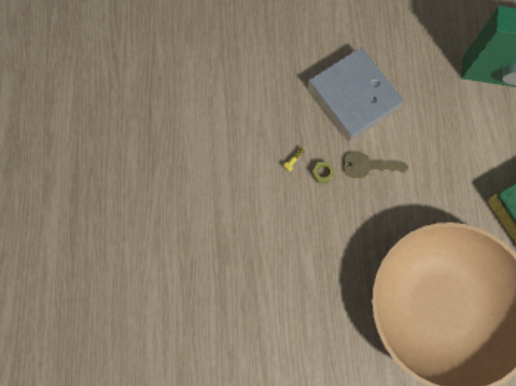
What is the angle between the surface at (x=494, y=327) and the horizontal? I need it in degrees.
35 deg
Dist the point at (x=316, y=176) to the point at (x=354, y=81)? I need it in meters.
0.09 m
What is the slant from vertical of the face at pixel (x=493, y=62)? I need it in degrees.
0 deg
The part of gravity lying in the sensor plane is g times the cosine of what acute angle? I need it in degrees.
77 deg
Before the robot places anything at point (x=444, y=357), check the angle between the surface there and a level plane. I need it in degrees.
31 deg
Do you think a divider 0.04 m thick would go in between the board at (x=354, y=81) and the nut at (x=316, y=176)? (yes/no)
no
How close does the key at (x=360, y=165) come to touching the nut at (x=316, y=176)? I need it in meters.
0.01 m
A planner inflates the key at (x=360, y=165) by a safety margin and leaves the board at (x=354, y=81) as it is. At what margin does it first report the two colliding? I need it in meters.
0.01 m
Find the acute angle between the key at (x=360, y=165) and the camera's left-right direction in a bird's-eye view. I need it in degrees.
3 deg
